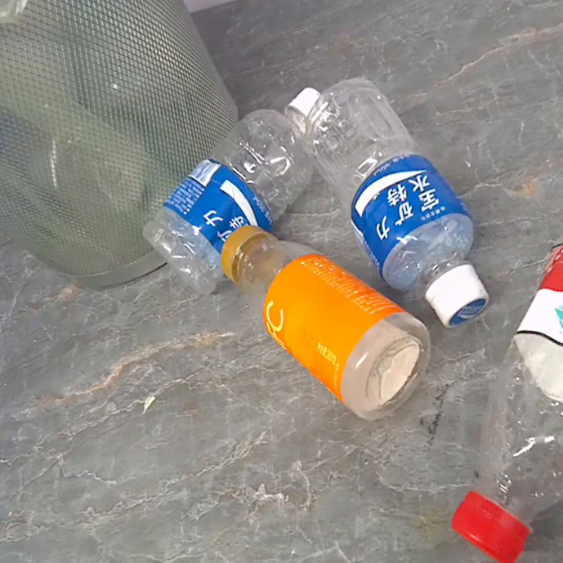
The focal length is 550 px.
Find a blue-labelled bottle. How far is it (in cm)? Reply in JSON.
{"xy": [413, 224], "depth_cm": 31.0}
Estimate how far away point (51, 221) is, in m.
0.391
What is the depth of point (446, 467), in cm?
29.7
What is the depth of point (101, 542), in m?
0.350
